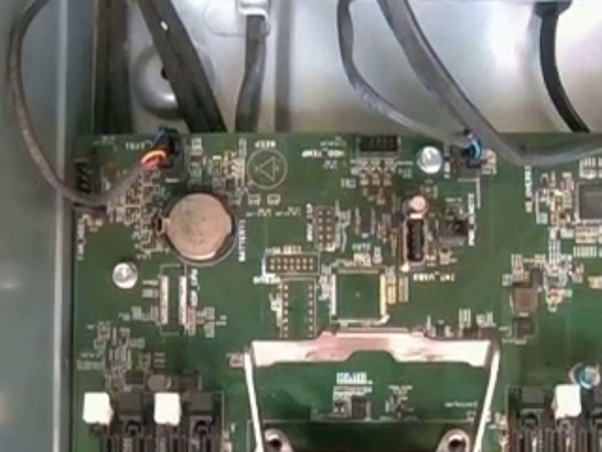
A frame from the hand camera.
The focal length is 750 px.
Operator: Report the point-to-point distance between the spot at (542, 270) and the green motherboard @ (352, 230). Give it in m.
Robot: 0.060 m
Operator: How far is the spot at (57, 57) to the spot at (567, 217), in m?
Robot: 0.162 m
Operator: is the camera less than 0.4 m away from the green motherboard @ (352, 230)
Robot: yes
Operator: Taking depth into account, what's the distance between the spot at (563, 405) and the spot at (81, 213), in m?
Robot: 0.156 m
